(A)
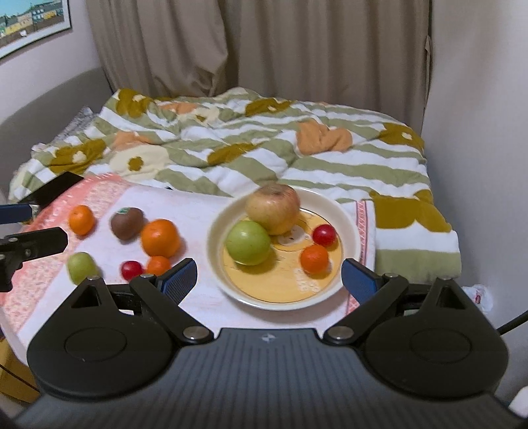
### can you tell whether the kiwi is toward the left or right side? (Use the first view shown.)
left

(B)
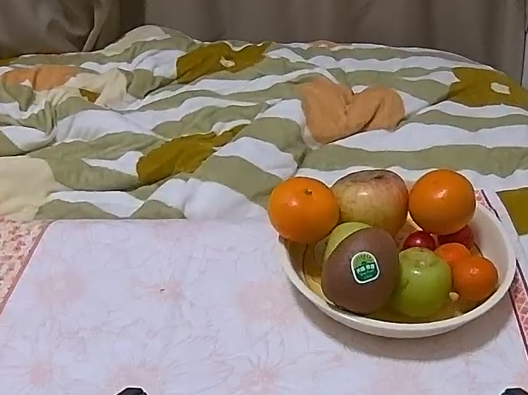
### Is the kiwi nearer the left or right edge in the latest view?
right

